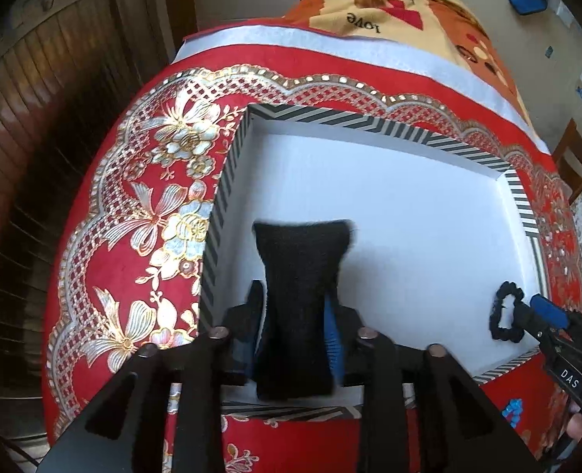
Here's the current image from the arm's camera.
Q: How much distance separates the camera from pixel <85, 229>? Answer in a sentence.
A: Its depth is about 163 mm.
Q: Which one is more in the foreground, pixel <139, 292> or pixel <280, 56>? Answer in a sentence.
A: Pixel <139, 292> is the nearer one.
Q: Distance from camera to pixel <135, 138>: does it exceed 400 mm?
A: no
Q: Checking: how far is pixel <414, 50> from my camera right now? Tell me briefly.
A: Estimated at 213 mm.
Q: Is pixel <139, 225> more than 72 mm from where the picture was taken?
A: yes
